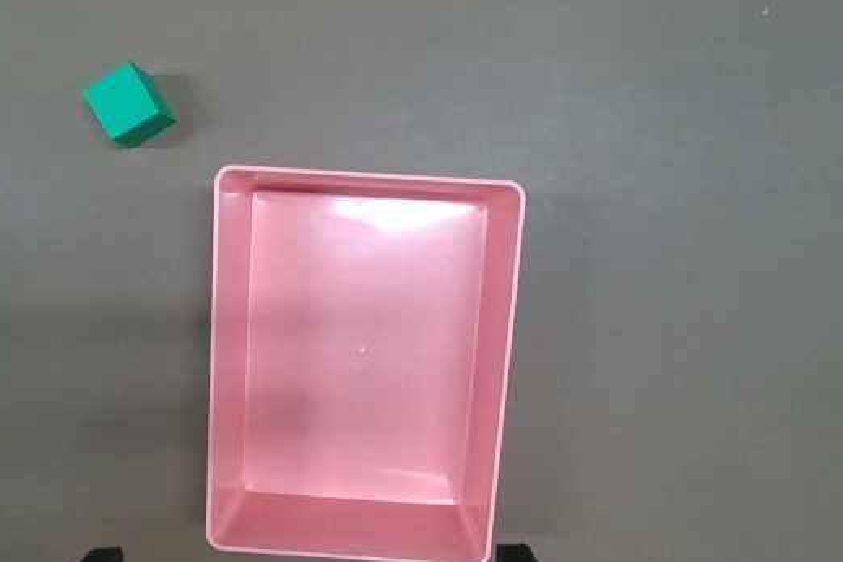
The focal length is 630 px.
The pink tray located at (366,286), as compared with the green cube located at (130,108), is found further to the right in the image.
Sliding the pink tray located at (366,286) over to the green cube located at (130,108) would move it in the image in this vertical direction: up.
